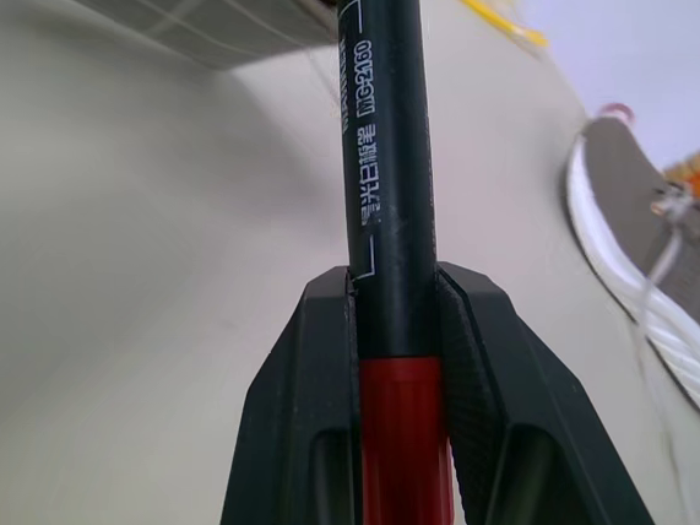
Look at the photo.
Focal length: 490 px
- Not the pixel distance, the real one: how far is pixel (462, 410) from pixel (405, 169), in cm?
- 4.4 centimeters.
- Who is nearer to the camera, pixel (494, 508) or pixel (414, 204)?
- Pixel (494, 508).
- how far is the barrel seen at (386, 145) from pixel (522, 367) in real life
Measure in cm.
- 4.8 centimeters.
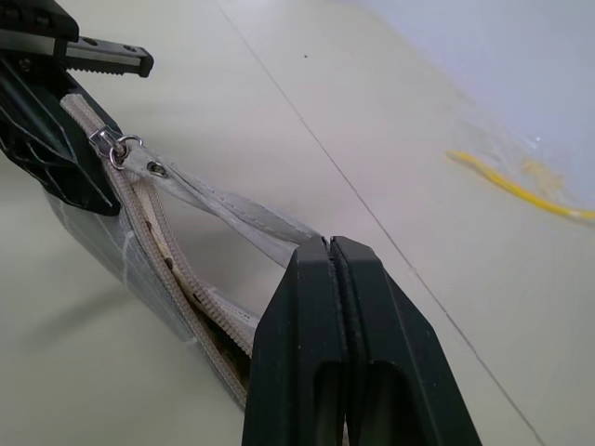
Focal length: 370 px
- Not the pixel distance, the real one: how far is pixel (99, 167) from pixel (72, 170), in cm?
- 0.8 centimeters.
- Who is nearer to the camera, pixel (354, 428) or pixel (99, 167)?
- Pixel (354, 428).
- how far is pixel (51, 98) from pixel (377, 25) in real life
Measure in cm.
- 71.5 centimeters.
